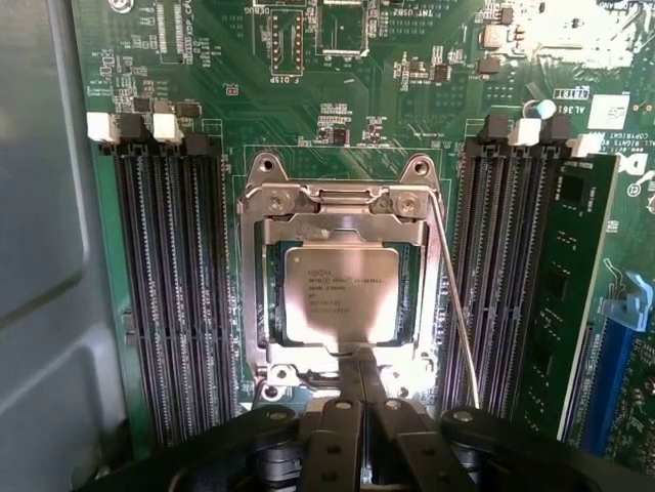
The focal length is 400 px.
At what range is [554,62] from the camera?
0.453 ft

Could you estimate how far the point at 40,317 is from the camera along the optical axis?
4.84 inches

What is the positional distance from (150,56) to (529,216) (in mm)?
146

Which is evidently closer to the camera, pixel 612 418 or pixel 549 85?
pixel 549 85

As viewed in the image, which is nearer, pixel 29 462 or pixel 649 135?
pixel 29 462

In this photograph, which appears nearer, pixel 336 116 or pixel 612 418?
pixel 336 116

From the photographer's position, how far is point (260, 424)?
9.6 cm

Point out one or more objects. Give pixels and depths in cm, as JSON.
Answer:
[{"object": "socket", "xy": [342, 229], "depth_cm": 14.6}, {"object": "cpu", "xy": [340, 295], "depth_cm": 15.2}]

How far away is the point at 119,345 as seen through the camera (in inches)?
6.48

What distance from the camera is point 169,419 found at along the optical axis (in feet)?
0.569

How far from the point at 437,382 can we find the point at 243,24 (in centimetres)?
15.7

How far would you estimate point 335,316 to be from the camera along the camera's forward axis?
15.4 cm

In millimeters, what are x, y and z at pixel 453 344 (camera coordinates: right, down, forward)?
(52, 39, 166)

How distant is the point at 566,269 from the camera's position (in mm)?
138

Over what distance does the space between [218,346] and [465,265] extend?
104 mm

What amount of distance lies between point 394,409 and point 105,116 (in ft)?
0.397

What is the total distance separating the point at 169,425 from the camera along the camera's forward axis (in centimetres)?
17.4

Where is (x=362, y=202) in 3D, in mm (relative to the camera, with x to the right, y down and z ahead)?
(13, -17, 144)
